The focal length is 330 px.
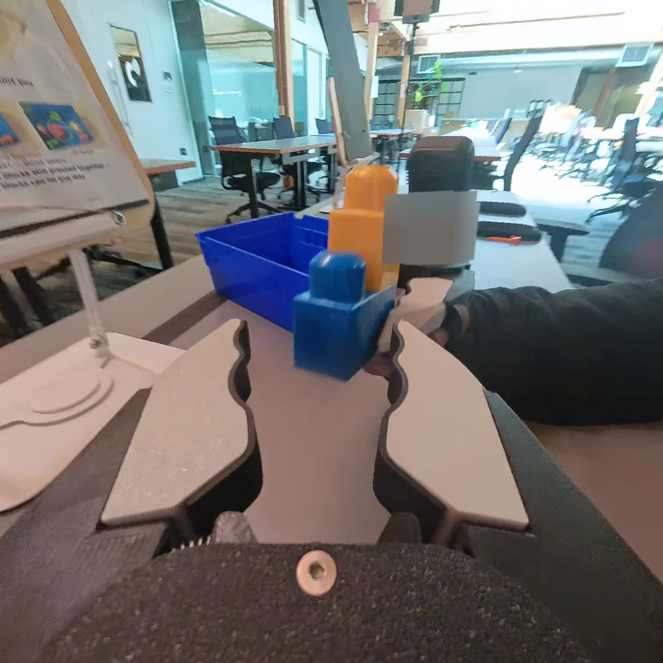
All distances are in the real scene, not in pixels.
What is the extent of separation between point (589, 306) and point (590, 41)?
23.262ft

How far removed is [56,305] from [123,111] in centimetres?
413.7

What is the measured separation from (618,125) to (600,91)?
30.74 inches

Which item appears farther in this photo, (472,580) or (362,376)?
(362,376)

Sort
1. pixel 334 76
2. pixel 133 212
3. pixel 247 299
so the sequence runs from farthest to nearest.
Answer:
1. pixel 334 76
2. pixel 247 299
3. pixel 133 212

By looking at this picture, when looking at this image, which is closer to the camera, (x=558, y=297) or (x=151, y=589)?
(x=151, y=589)

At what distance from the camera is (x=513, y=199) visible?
1.460 metres

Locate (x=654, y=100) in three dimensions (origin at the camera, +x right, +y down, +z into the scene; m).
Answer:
(4.433, -3.152, 4.820)

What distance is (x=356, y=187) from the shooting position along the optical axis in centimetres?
16.0

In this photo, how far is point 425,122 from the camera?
16.946ft

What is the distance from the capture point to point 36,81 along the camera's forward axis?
0.284 meters

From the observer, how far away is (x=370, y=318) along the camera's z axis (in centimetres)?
16.5

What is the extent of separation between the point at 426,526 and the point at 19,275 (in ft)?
5.420

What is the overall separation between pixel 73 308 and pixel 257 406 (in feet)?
7.264

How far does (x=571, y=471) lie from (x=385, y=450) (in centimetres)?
30.0

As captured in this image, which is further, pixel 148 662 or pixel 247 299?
pixel 247 299

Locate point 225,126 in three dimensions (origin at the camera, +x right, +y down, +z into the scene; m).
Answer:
(-1.106, -2.098, 3.464)

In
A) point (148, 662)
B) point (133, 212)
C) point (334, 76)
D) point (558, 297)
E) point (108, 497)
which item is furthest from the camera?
point (334, 76)

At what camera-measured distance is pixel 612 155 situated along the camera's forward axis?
491.4 centimetres

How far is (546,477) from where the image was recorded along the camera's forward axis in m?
0.068

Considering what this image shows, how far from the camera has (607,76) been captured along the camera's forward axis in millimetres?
5204

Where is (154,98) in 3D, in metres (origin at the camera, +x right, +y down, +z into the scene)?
(-2.687, -3.501, 5.068)

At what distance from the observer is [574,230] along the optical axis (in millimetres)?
1171
